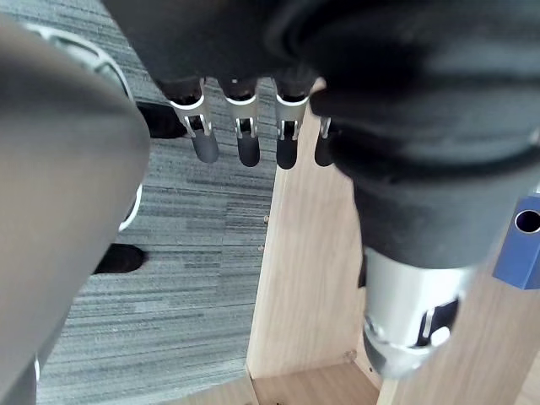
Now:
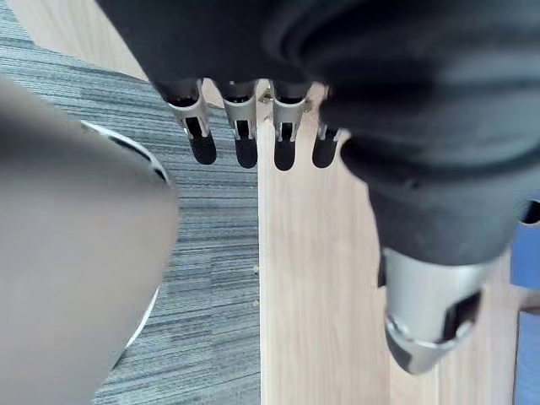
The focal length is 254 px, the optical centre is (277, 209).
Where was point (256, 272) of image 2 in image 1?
[266, 222]
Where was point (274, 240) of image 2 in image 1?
[288, 197]
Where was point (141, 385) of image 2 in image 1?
[156, 297]
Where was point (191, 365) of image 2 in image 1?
[199, 289]
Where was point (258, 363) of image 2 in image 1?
[255, 296]
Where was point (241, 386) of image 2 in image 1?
[238, 312]
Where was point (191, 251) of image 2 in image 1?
[210, 194]
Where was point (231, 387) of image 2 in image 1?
[230, 311]
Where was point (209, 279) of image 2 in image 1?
[224, 221]
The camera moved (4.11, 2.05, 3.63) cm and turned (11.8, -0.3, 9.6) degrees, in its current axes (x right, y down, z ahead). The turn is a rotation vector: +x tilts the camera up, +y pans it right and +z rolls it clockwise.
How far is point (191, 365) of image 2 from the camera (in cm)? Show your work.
Match in image 1: (199, 289)
Lens distortion: small
With the camera's turn undone = (199, 289) rotated by (-11.8, 0.3, -9.6) degrees = (213, 365)
Disparity in x = 213 − 191 = 22 px
Pixels from centre = 213 − 277 = -64 px
Depth = (focal length × move right − pixels from centre × move ahead) ÷ disparity = (254 × 4.11 − (-64) × 3.63) ÷ 22 = (1043.94 − (-232.32)) ÷ 22 = 1276.26 ÷ 22 = 58.0 cm
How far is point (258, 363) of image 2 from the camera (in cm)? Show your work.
Match in image 1: (255, 296)
Lens distortion: small
With the camera's turn undone = (255, 296) rotated by (-11.8, 0.3, -9.6) degrees = (275, 362)
Disparity in x = 275 − 258 = 17 px
Pixels from centre = 275 − 277 = -2 px
Depth = (focal length × move right − pixels from centre × move ahead) ÷ disparity = (254 × 4.11 − (-2) × 3.63) ÷ 17 = (1043.94 − (-7.26)) ÷ 17 = 1051.2 ÷ 17 = 61.8 cm
